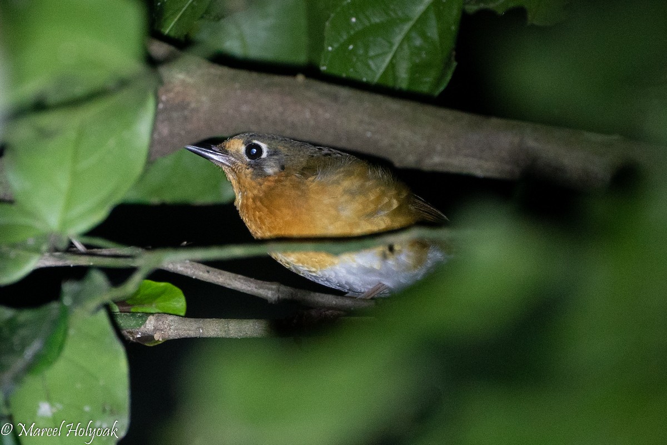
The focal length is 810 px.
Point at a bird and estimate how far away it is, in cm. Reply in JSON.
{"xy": [327, 211], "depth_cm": 39.3}
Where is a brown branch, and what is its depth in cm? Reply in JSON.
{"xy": [373, 123], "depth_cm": 33.5}
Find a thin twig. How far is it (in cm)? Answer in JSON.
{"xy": [265, 287], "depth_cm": 35.4}
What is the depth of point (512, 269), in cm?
16.3
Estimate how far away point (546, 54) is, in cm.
19.1
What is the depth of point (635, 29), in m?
0.184
